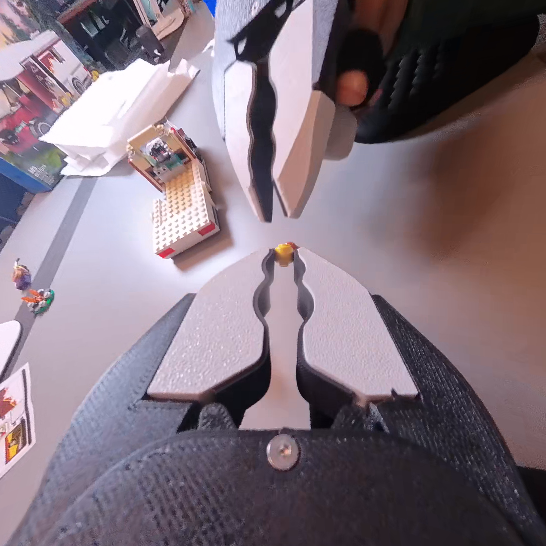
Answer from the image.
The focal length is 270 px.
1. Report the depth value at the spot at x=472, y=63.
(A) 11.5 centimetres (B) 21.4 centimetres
(B)
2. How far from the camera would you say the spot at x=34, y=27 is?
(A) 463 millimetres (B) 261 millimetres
(A)
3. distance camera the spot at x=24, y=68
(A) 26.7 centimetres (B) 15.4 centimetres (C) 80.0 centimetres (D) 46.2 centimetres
(D)
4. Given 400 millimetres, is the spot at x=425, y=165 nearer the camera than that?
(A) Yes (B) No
(A)
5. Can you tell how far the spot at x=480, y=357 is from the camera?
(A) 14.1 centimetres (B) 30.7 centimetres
(A)
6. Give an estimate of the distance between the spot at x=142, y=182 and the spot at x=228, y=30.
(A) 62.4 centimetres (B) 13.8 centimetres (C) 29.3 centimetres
(C)
